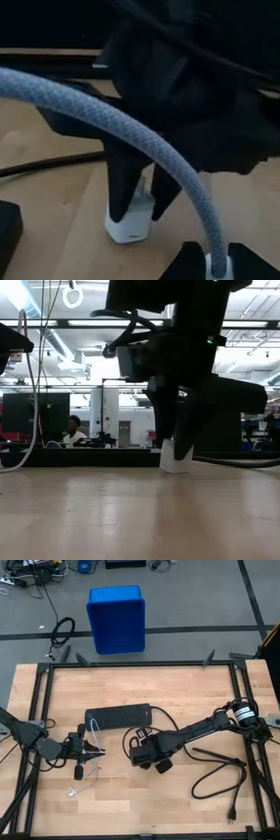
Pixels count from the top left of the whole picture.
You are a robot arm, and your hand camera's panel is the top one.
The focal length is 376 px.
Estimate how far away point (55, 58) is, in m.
0.69
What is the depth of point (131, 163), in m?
0.26
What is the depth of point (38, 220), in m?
0.34
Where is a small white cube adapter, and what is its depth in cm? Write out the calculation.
Pixel: (131, 218)
Edges: (112, 239), (153, 198)
Size in pixels = sqrt((153 - 112)^2 + (239 - 198)^2) = 58 px
Physical size ≈ 5.0 cm
Depth = focal length * physical size / size in pixels = 376 * 5.0 / 58 = 32.4 cm
